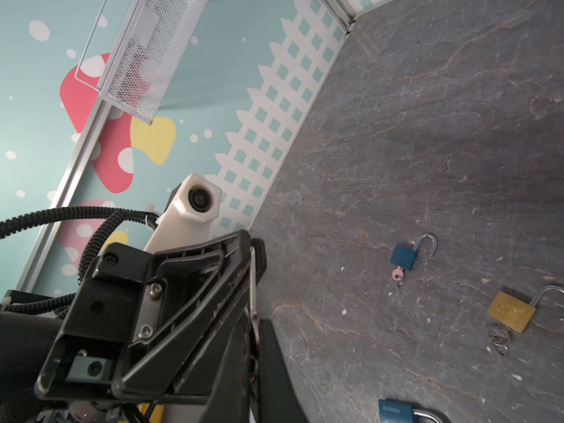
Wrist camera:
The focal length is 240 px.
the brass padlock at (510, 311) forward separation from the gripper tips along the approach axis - 8.5 cm.
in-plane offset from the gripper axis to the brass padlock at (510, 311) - 23.3 cm to the right and 9.0 cm down.
